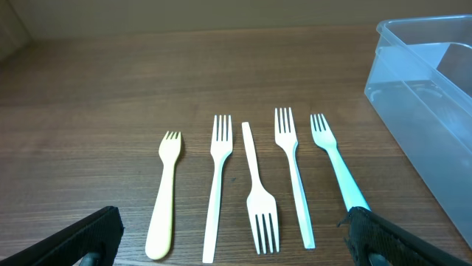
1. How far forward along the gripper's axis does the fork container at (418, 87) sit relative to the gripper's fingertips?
16.7 centimetres along the approach axis.
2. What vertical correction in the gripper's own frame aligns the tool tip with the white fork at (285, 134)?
Move the gripper 6.2 centimetres down.
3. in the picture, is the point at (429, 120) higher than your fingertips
Yes.
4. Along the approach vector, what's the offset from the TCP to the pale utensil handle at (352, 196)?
Roughly 11.3 centimetres.
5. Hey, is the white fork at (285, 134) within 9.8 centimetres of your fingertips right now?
No
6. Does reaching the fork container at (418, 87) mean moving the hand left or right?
Right.
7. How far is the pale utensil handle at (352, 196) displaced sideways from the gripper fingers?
Looks like 11.5 centimetres right.
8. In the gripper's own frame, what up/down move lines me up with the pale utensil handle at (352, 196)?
Move the gripper 8.7 centimetres down.
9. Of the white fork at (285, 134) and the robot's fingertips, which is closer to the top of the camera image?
The white fork at (285, 134) is closer to the top edge than the robot's fingertips.
